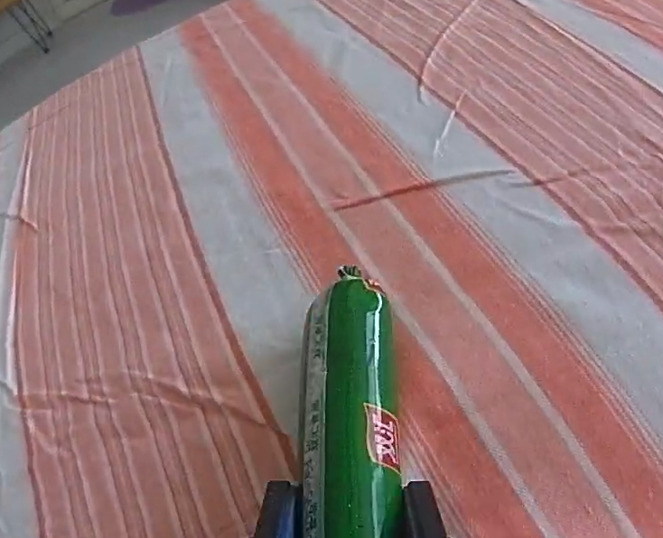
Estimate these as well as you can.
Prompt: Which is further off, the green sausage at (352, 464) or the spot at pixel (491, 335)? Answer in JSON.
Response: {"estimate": "spot at pixel (491, 335)"}

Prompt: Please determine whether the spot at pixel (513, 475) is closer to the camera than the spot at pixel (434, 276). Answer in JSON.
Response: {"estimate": true}

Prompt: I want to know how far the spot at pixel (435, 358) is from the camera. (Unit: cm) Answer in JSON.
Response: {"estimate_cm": 15.1}

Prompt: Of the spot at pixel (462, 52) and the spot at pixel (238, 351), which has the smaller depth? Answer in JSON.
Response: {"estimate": "spot at pixel (238, 351)"}

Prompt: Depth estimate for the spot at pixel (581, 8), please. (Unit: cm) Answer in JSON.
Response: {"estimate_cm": 25.6}

